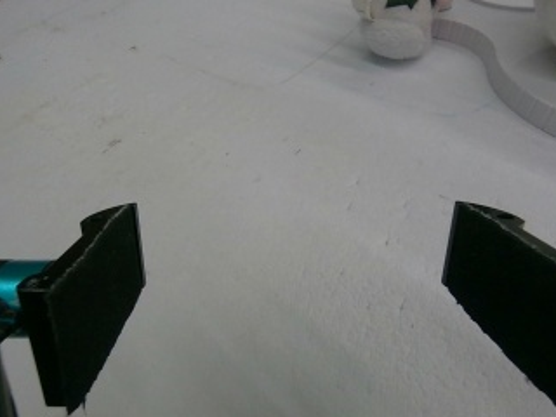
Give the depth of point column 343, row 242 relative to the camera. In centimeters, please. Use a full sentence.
Point column 343, row 242 sits 18 centimeters from the camera.
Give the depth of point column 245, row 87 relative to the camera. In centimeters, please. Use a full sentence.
Point column 245, row 87 sits 28 centimeters from the camera.
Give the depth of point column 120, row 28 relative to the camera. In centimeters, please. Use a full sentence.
Point column 120, row 28 sits 38 centimeters from the camera.
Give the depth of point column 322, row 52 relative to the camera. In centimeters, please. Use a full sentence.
Point column 322, row 52 sits 31 centimeters from the camera.
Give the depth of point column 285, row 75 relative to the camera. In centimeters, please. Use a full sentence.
Point column 285, row 75 sits 29 centimeters from the camera.
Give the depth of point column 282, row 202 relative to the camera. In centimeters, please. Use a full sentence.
Point column 282, row 202 sits 20 centimeters from the camera.
